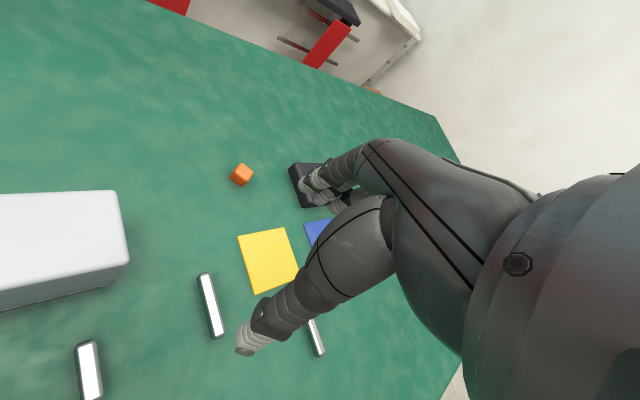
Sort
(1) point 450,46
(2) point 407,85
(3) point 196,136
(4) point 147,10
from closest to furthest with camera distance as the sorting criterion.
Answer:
(3) point 196,136, (4) point 147,10, (1) point 450,46, (2) point 407,85

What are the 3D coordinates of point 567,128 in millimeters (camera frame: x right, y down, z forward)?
(1762, -509, 1897)

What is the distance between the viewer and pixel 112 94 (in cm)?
41.2

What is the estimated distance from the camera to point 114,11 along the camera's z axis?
1.571ft

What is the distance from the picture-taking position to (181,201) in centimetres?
41.1

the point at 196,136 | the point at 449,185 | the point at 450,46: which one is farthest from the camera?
the point at 450,46

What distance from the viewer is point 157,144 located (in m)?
0.425

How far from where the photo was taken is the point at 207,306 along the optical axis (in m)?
0.357

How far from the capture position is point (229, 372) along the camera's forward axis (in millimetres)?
355

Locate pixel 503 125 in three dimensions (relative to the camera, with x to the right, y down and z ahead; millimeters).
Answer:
(1482, -602, 2152)

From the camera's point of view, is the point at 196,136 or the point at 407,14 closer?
the point at 196,136

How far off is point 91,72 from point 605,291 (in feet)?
1.878

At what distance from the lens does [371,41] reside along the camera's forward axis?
2.094 m

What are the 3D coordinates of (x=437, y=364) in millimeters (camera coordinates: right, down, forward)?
(284, 398, 645)

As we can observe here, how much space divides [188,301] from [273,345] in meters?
0.145

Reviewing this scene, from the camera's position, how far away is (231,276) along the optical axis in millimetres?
412

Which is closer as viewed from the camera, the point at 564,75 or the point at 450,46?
the point at 564,75

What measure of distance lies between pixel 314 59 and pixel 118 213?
1.837 metres

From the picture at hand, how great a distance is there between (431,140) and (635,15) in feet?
5.300

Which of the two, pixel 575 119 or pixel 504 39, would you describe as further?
pixel 504 39

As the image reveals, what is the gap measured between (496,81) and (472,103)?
0.220 metres

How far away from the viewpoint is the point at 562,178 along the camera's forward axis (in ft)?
6.352

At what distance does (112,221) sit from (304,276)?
0.834ft
